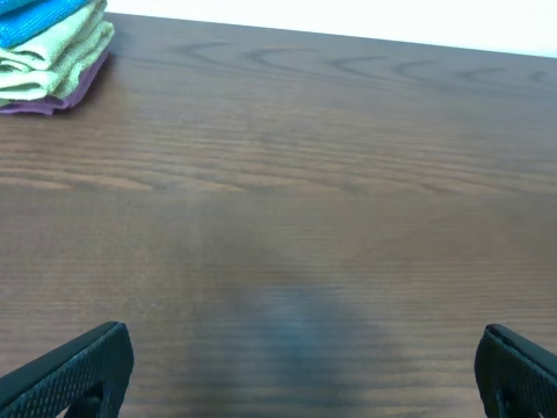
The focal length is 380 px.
Input: how far the cloth at pixel (8, 29) from gripper fingers
Round it.
Output: around 34 centimetres
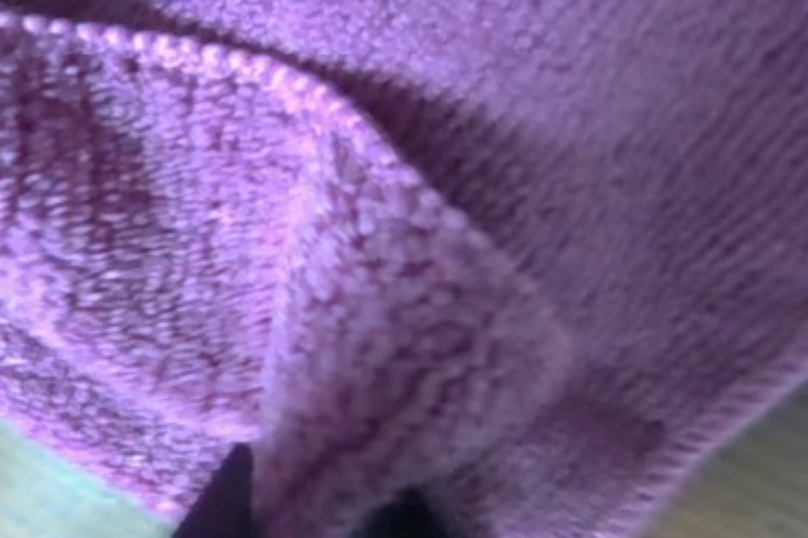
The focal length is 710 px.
Input: how far the cloth at pixel (417, 160) from gripper fingers
Round it.
Output: around 5 centimetres
